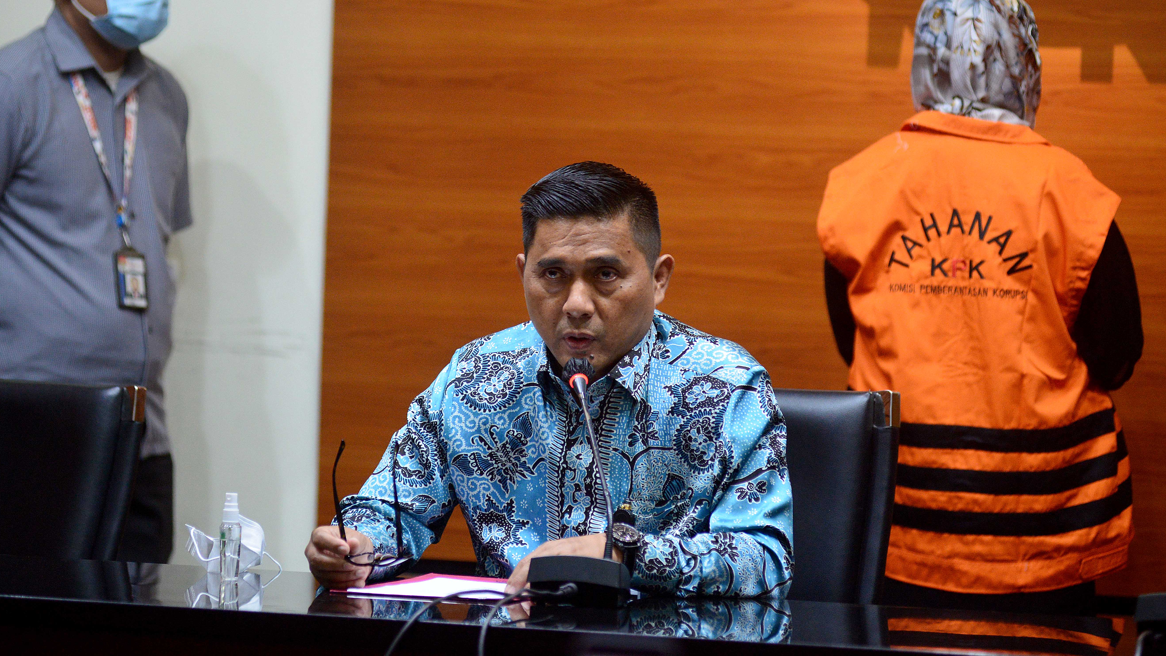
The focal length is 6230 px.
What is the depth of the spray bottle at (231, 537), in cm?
710.0
